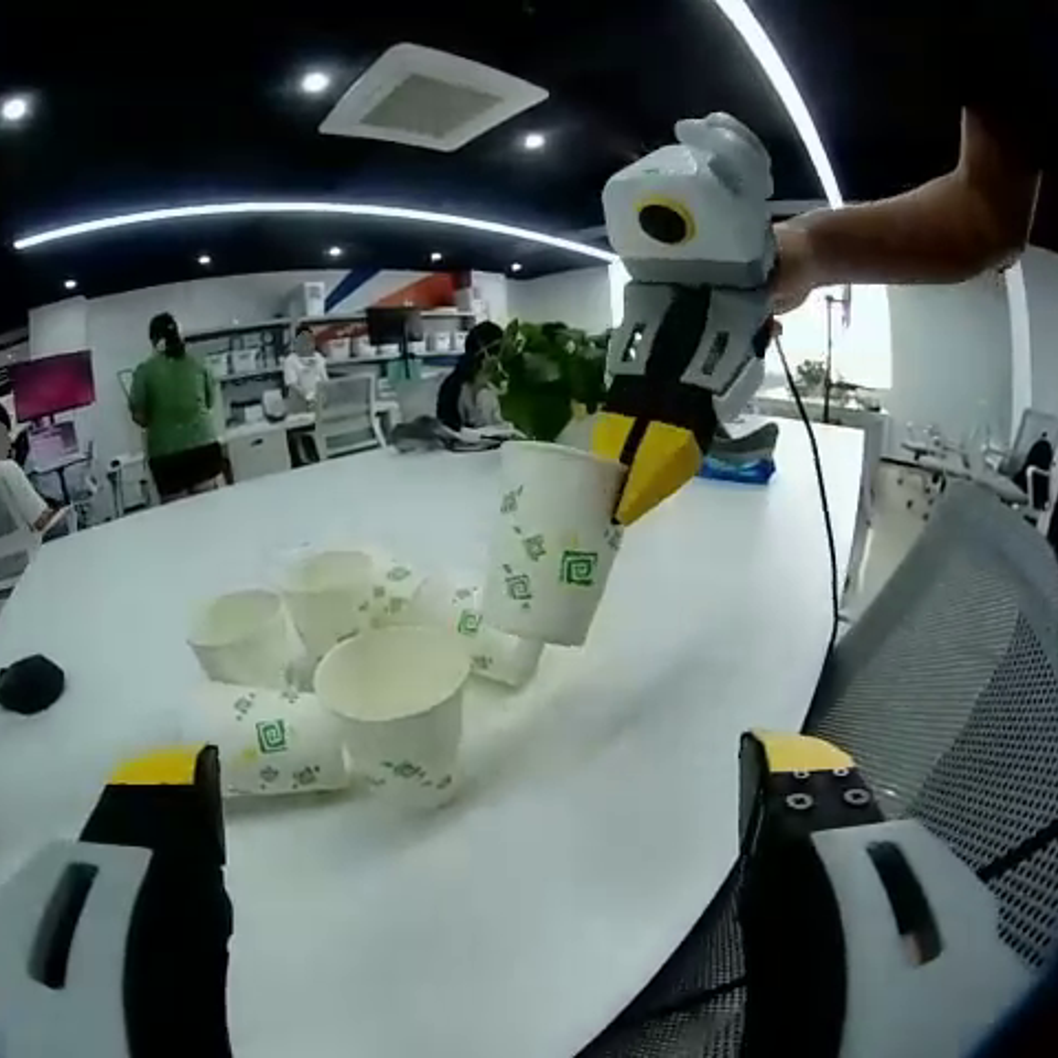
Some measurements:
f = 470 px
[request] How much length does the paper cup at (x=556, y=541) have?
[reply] 8 cm
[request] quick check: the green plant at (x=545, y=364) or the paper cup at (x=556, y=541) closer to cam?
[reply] the paper cup
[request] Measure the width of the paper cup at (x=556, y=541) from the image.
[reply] 6 cm
